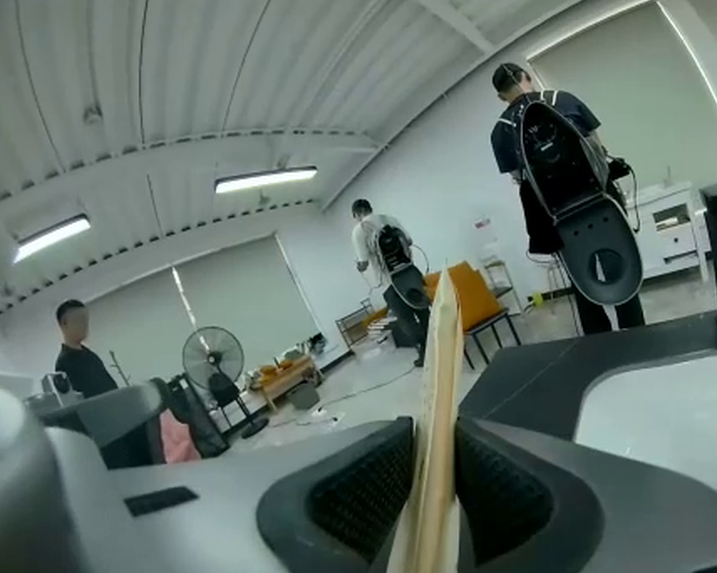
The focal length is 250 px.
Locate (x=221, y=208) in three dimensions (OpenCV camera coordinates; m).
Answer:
(-2.075, -1.138, 3.718)

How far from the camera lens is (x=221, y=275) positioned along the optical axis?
158.01 inches

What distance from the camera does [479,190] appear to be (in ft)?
8.504

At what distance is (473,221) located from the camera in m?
2.781

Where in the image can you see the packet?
(434, 466)

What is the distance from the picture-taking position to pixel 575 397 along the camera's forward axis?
0.760ft

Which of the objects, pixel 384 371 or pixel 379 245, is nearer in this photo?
pixel 379 245

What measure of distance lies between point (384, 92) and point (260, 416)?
172.63 inches

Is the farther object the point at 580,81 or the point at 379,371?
the point at 379,371

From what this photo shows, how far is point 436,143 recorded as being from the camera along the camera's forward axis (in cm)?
284.2

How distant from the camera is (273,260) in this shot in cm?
446.3

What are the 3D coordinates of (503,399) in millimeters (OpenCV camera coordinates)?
(214, 178, 323)

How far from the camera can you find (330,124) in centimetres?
284.0

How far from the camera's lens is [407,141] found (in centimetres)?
315.3

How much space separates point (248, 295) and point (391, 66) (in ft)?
12.136

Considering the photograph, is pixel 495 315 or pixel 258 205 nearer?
pixel 495 315

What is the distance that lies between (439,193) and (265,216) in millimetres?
2970

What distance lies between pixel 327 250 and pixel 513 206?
11.044 feet
